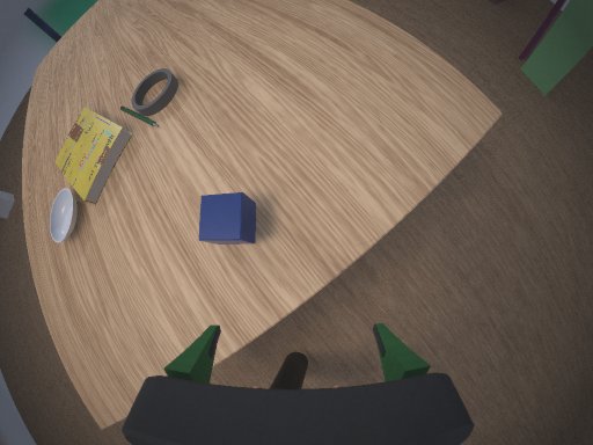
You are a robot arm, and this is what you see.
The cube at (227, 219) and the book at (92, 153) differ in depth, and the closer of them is the cube.
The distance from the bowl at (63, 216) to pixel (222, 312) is 42cm.
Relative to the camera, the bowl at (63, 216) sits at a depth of 36cm.
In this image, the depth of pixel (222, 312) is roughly 29cm.
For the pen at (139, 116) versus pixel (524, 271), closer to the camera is the pen at (139, 116).
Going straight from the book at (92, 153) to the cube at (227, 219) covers 34cm.
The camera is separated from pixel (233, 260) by 30cm.
